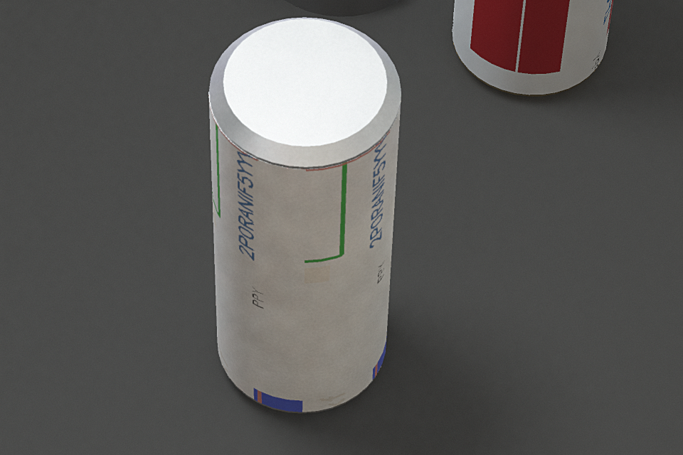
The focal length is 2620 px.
- Give me the range from the camera to the can at column 303, row 210. A rough figure will do.
- 29 in
- Any idea how far point column 261, row 318 is from the can at column 303, row 210? A rough figure will do.
- 2 in
- Checking: how far is point column 435, row 141 from my camera right now? A rough figure will do.
- 35 in
- For this image, is point column 367, row 173 less than 14 in away from the camera?
- Nope
- In this picture, how far from the camera is point column 202, row 163? A rough figure will do.
- 34 in
- What's the depth to point column 243, row 139? A rough figure will do.
- 28 in
- please estimate depth for point column 237, row 329
A rough figure will do.
- 31 in
